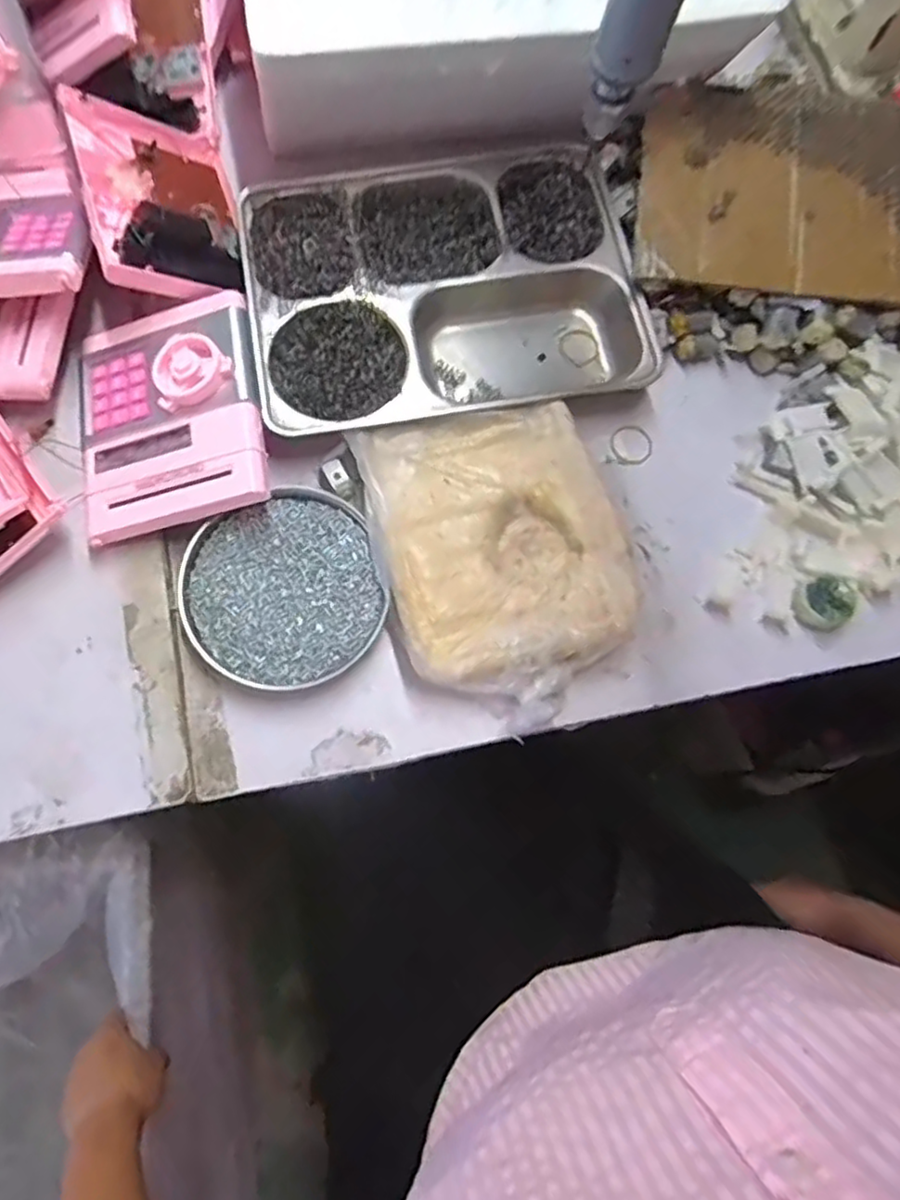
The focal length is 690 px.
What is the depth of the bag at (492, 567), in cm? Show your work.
Edges: (457, 416), (537, 729)
Physical size ~ 21.3 cm
Apparent size = sqrt((537 - 457)**2 + (729 - 416)**2) = 323 px
Depth = focal length * physical size / apparent size = 690 * 21.3 / 323 = 45.5 cm
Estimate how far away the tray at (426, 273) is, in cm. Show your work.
Edges: (248, 317), (631, 260)
Physical size ~ 29.3 cm
Apparent size = sqrt((631 - 248)**2 + (317 - 260)**2) = 387 px
Depth = focal length * physical size / apparent size = 690 * 29.3 / 387 = 52.2 cm
